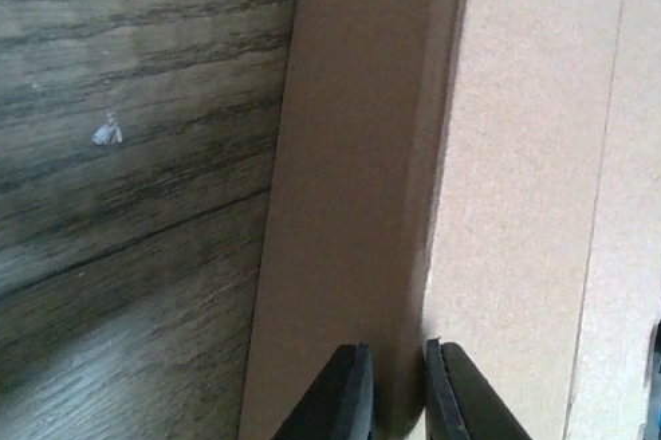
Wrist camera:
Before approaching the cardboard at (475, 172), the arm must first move 1.5 centimetres to the right and 3.1 centimetres up.
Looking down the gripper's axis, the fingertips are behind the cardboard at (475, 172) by 2.1 centimetres.
